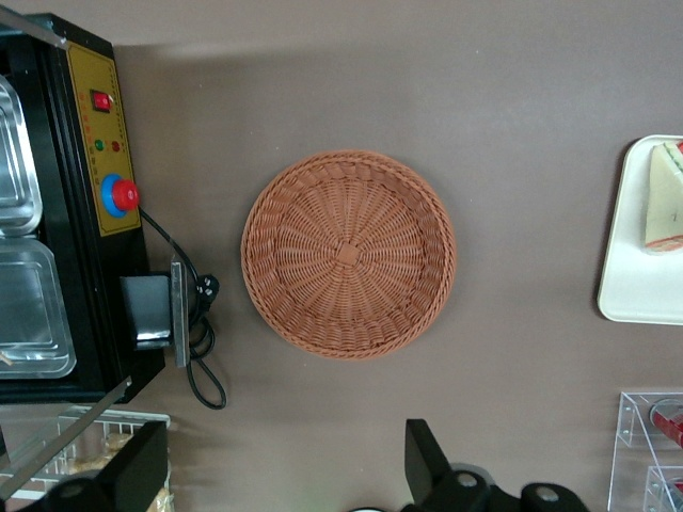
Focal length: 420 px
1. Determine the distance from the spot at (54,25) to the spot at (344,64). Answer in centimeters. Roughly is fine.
Best guess: 34 centimeters.
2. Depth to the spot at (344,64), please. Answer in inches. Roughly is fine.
I'd estimate 22 inches.
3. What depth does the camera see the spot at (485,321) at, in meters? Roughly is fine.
Roughly 0.63 meters.
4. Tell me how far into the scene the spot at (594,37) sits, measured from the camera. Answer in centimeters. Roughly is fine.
I'd say 53 centimeters.
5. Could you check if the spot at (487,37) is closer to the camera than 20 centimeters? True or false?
false
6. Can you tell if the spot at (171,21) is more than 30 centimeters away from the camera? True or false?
true
